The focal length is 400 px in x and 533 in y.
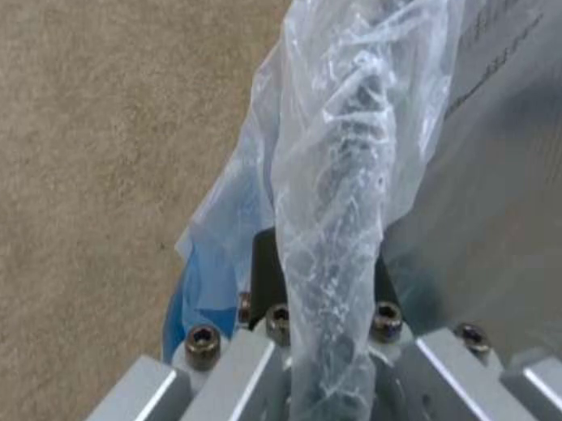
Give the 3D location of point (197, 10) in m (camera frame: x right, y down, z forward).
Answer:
(-0.102, -0.184, 0.486)

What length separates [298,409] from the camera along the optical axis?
0.097 metres

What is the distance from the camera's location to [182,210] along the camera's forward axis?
40.5 cm

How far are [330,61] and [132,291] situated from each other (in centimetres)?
32.2

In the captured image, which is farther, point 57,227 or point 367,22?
point 57,227

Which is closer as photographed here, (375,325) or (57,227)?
(375,325)

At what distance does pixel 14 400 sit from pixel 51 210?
0.134 m

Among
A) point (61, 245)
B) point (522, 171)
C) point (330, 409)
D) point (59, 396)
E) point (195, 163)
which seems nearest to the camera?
point (330, 409)

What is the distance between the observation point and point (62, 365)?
342mm

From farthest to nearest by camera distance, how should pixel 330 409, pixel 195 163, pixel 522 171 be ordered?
pixel 195 163 → pixel 522 171 → pixel 330 409

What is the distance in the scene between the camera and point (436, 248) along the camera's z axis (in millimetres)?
237

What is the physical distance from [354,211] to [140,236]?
13.03 inches

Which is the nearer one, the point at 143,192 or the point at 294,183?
the point at 294,183

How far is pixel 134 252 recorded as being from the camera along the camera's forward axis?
1.256 ft

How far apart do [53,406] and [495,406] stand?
1.197 feet

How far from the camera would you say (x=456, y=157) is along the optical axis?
0.679ft

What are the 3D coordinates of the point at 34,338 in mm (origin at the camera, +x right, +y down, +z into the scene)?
(-220, 86, 344)

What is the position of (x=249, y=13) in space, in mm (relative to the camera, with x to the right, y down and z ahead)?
(-39, -186, 501)

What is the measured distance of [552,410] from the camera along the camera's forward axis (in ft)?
0.243

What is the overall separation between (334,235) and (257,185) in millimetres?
70

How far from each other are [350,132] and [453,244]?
0.162m

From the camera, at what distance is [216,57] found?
0.470 meters

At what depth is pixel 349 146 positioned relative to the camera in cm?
9.8
